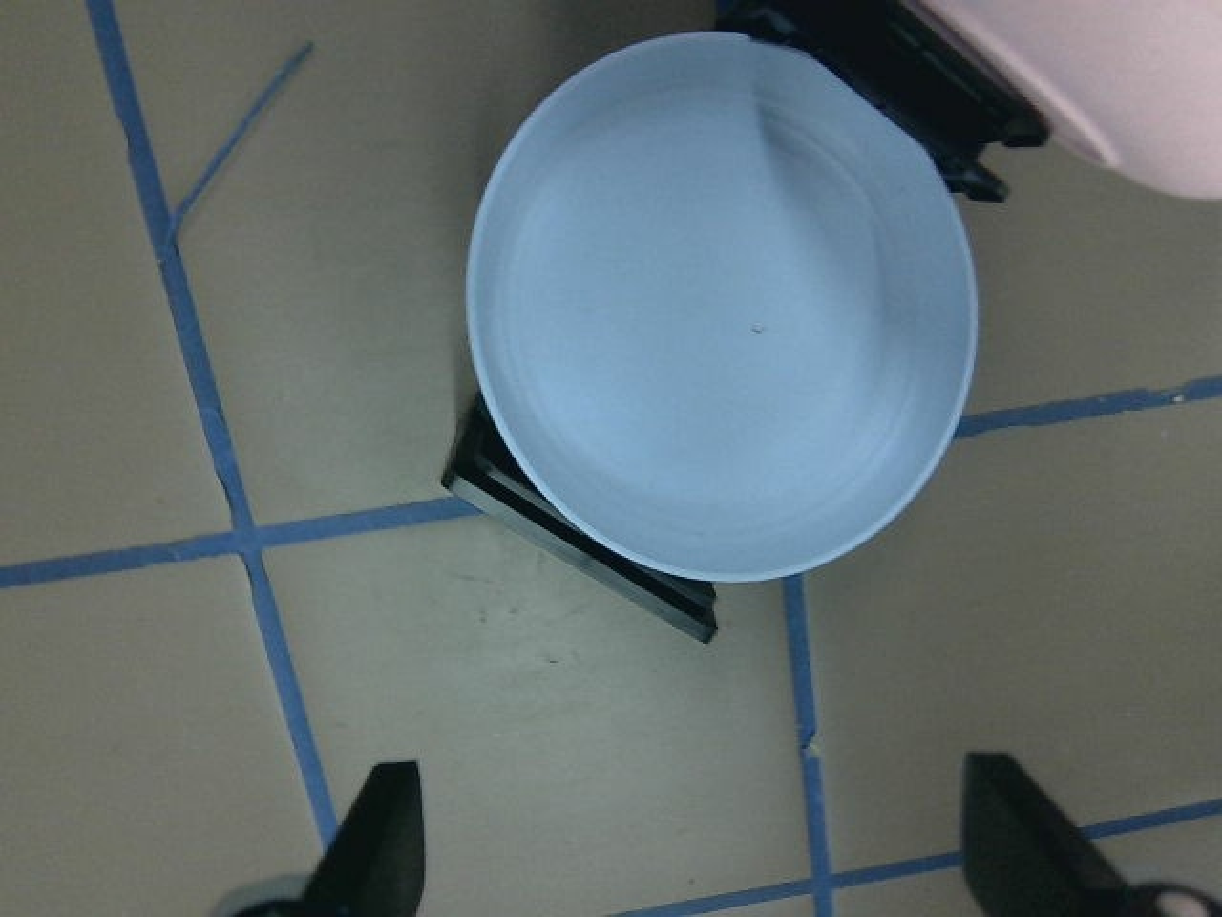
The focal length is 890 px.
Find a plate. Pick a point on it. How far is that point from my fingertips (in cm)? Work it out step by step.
Where the fingertips would meet: at (684, 779), depth ≈ 16.0 cm
Plate: at (722, 287), depth ≈ 35.5 cm
Ahead = object depth - fingertip depth = 35.5 - 16.0 = 19.5 cm
Right of the fingertips ≈ 3.0 cm
Down from the fingertips ≈ -12.7 cm
Total distance = √(ahead² + right² + down²) = √(19.5² + 3.0² + (-12.7)²) = 23.5 cm
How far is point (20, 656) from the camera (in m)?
0.396
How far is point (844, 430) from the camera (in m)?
0.367
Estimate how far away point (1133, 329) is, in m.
0.406
